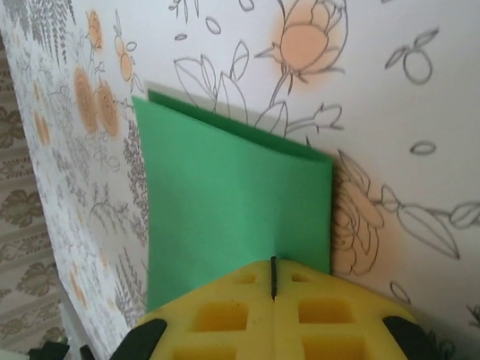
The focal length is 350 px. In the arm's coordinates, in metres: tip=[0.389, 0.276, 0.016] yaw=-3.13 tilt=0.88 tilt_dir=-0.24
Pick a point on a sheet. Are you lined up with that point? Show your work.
Sheet: pixel (232, 200)
Going straight down, the gripper lands at: (283, 272)
Offset right in the image: about -0.016 m
Offset up in the image: about 0.018 m
Image right, in the arm's axes = (cos(yaw), sin(yaw)) = (cos(-3.13), sin(-3.13)) = (-1.000, -0.012)
Image up, in the arm's axes = (-sin(yaw), cos(yaw)) = (0.012, -1.000)
Move = offset right * image right + offset up * image up = -0.016 * (-1.000, -0.012) + 0.018 * (0.012, -1.000) = (0.016, -0.018) m
Target = tip + move = (0.389, 0.276) + (0.016, -0.018) = (0.405, 0.258) m
Length of the move = sqrt(0.016^2 + (-0.018)^2) = 0.024 m
Lined up (within 0.02 m)? 0.024 >= 0.02, so no
